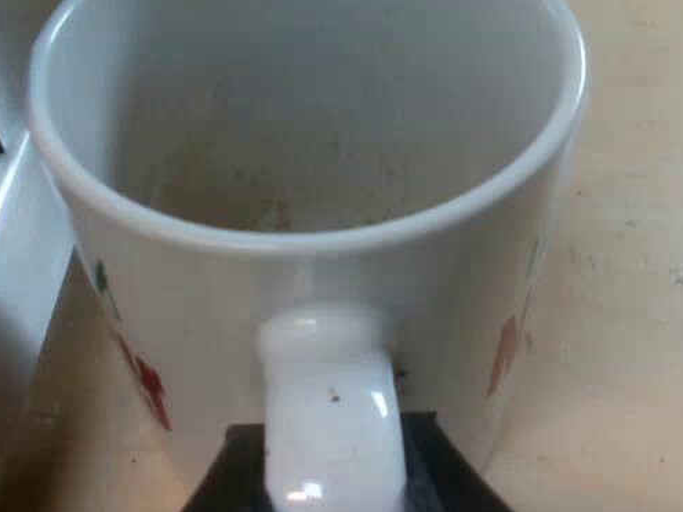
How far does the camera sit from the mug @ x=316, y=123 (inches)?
Close to 6.8 inches.
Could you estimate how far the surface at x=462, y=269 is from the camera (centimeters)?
Estimated at 11.7 centimeters.
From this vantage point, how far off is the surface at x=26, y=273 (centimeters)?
Around 18.1 centimeters.
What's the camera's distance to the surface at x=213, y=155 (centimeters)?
I'd say 17.3 centimeters.
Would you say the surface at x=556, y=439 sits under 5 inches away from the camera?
No
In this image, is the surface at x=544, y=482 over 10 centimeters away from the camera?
Yes
